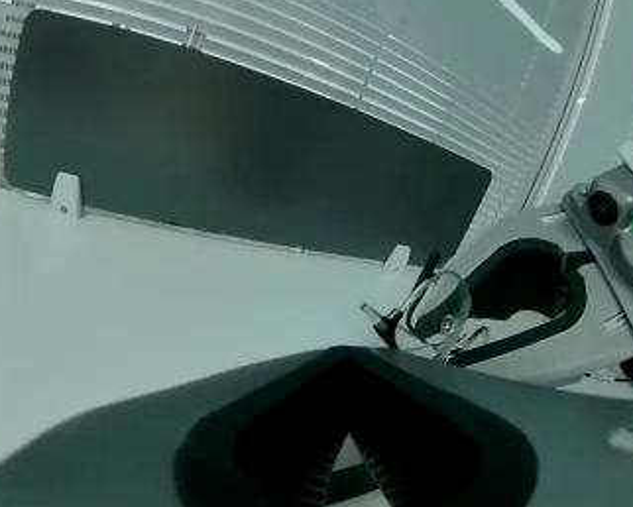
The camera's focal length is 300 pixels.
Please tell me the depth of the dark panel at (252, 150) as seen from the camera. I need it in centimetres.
Maybe 38.1 centimetres.
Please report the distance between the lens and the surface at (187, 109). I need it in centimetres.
The surface at (187, 109) sits about 33.2 centimetres away.
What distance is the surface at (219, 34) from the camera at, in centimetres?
32.6 centimetres from the camera.
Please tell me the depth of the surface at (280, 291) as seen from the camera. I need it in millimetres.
The camera is 389 millimetres from the surface at (280, 291).
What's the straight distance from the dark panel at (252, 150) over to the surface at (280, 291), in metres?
That's roughly 0.192 metres.
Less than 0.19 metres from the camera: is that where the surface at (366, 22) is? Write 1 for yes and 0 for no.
0
